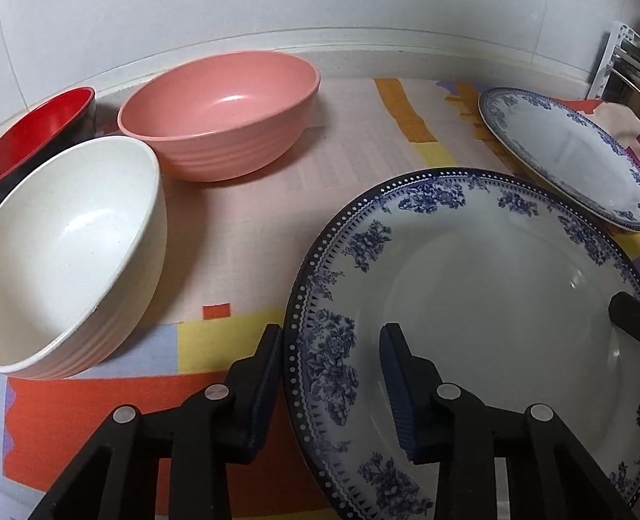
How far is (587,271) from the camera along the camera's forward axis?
0.138 m

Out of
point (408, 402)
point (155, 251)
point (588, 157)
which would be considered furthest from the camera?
point (588, 157)

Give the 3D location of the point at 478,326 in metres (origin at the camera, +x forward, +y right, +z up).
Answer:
(0.128, 0.071, -0.030)

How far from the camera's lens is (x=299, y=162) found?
198 mm

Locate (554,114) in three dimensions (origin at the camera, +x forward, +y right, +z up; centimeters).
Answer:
(26.1, 26.7, 16.6)

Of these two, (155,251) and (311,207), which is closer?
(155,251)

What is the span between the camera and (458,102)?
0.253 metres

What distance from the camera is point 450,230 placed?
0.155m

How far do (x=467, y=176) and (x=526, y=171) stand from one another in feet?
0.235

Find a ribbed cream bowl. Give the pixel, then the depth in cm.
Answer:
(61, 258), 14.0 cm

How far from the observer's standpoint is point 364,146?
21.0cm

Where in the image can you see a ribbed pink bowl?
(222, 123)

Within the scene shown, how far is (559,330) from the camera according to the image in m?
0.123

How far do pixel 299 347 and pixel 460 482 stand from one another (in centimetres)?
7.5

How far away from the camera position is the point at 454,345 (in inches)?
4.87

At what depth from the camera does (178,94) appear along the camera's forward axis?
195 mm

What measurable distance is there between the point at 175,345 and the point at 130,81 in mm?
245

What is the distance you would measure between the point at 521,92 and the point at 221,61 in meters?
0.319

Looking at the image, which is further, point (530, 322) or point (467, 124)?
point (467, 124)
